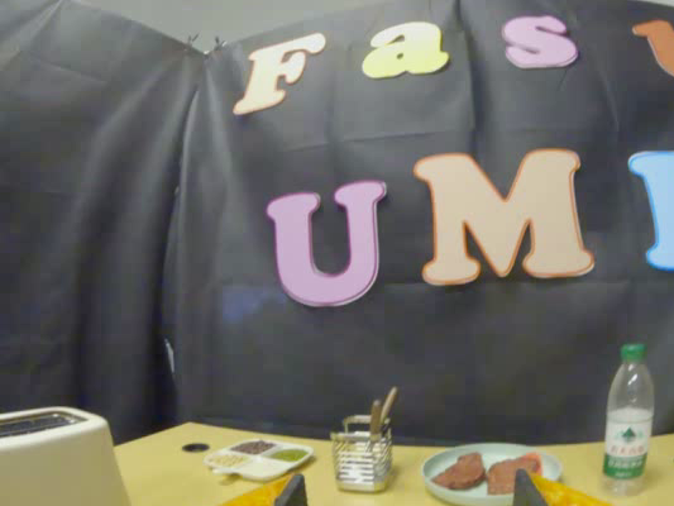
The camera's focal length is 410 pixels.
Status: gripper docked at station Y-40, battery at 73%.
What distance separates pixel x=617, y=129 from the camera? Around 78.6 cm.
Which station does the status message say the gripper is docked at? The gripper is docked at station Y-40.
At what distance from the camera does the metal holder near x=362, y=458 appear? Estimated at 53.0 cm.
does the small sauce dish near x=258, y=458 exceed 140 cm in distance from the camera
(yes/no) No
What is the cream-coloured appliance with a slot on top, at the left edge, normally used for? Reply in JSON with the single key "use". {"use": "toasting bread"}
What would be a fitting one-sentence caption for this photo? Big colourful letters hang on a dark backdrop behind a table set with food and kitchen items.
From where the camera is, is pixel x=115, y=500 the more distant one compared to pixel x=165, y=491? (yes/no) No
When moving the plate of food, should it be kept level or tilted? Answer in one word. Level
